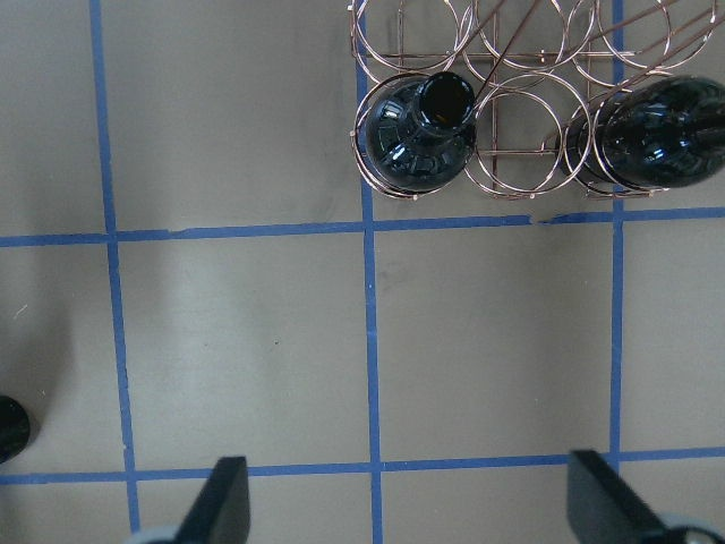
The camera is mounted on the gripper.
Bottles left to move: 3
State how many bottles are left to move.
There are 3 bottles left to move.

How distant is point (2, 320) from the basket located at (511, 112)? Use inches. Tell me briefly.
The distance is about 20.7 inches.

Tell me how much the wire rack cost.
Can't tell from the photo

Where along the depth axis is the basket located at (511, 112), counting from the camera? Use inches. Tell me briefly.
Approximately 19.1 inches.

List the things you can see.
Wire rack, dark bottles, blue tape lines, grey surface, gripper fingers, dark round object

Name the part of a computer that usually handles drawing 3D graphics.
The graphics card (GPU)

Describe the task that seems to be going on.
The gripper seems to be putting bottles into a wire rack or taking them out.

